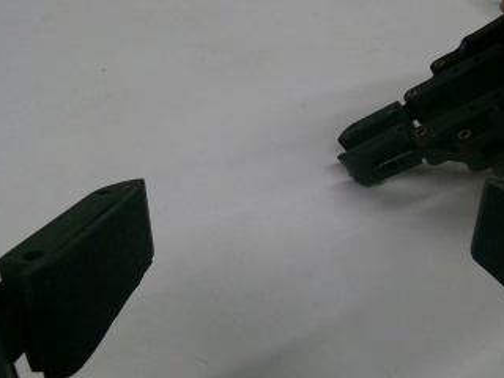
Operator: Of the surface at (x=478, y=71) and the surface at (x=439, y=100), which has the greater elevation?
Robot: The one that's higher is the surface at (x=478, y=71).
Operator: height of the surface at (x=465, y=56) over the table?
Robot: Relative to the table, the height of the surface at (x=465, y=56) is 0.065 m.
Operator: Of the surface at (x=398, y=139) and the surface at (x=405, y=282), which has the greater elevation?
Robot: The one that's higher is the surface at (x=398, y=139).
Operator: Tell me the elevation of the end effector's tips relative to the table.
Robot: The fingertips are 0.068 m off the table.
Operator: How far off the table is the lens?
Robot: The lens's height over the table is 0.157 m.
